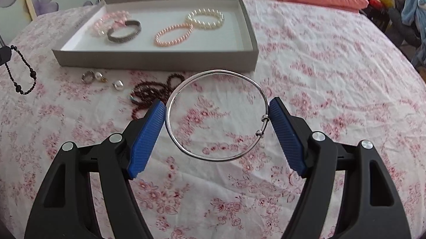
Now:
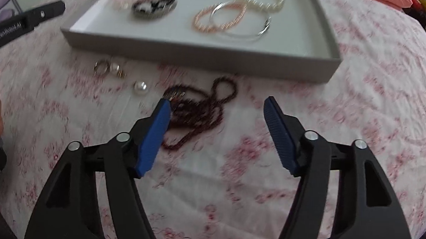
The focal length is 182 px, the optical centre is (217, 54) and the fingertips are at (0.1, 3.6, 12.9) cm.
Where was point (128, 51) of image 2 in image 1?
[106, 65]
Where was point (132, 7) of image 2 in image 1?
[107, 33]
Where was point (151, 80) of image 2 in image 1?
[125, 80]
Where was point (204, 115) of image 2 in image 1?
[161, 98]
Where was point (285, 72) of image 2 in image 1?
[217, 64]
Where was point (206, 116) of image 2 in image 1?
[163, 98]
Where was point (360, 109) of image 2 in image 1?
[287, 87]
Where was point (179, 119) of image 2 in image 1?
[145, 103]
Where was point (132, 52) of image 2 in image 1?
[110, 65]
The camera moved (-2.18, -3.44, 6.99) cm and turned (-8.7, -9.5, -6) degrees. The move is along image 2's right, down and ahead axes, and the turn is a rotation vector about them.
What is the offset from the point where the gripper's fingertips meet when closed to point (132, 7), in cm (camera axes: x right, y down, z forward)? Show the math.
Same point in image 1: (107, 33)
Lens distortion: too large to triangulate
Depth by eye ≈ 23.4 cm
Right of the camera ≈ -12.3 cm
Down from the camera ≈ -6.8 cm
From the fingertips = (right, down, depth) - fingertips = (-12.3, -6.8, 23.4) - (0.1, 3.6, 12.9) = (-12.4, -10.4, 10.5) cm
Between the fingers? no
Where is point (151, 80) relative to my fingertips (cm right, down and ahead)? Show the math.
Same point in image 1: (125, 80)
Lens distortion: large, but it mostly cancels out here
Corrected for the turn = (125, 80) rotated by (8.7, 9.5, 6) degrees = (160, 44)
Shift in y = 44 - 80 = -36 px
Pixels from centre = 44 - 54 = -10 px
Depth = (focal length * move down - pixels from centre * move ahead) / shift = (182 * (-3.44) - (-10) * 6.99) / (-36) = (-626.08 - (-69.9)) / (-36) = -556.18 / (-36) = 15.4 cm
Right of the camera ≈ -5.9 cm
Down from the camera ≈ 2.3 cm
From the fingertips = (right, down, depth) - fingertips = (-5.9, 2.3, 15.4) - (0.1, 3.6, 12.9) = (-6.0, -1.3, 2.5) cm
Between the fingers? no
